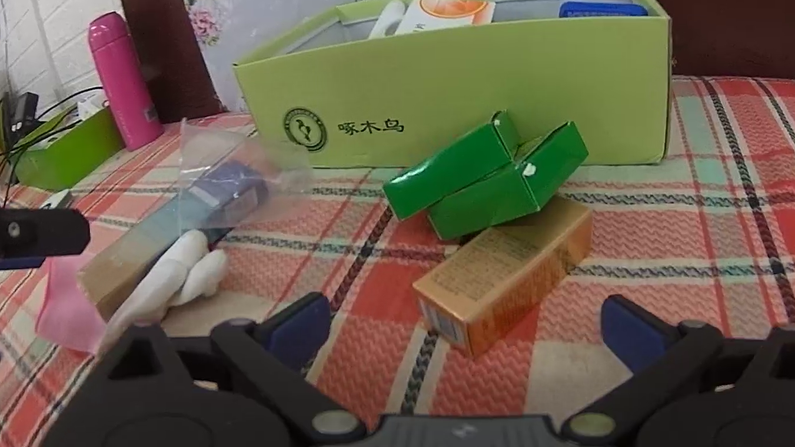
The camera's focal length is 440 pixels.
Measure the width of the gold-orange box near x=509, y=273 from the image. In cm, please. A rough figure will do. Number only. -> 4
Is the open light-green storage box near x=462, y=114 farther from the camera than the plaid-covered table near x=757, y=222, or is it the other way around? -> open light-green storage box
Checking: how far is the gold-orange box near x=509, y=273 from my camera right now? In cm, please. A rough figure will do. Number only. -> 17
